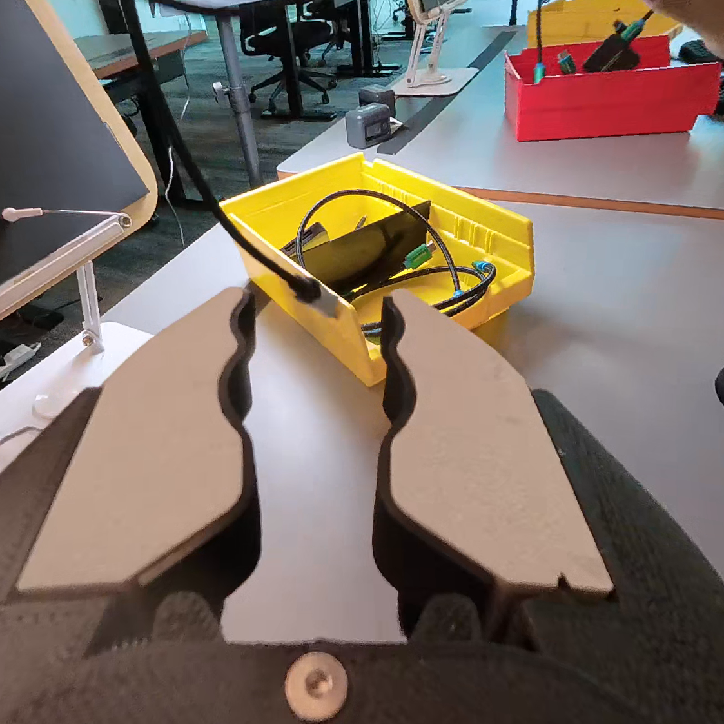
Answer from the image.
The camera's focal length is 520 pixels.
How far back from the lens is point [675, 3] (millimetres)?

The distance from the camera to point [675, 3] is 317 mm.

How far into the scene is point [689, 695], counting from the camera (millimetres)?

Point [689, 695] has a depth from the camera of 58 mm.

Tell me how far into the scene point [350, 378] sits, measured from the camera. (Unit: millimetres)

From the lens, point [350, 378] is about 509 mm away.

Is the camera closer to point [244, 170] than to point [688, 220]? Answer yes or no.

No

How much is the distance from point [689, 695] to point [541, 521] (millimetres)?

The actual distance between point [689, 695] and point [541, 521] is close to 22 mm.

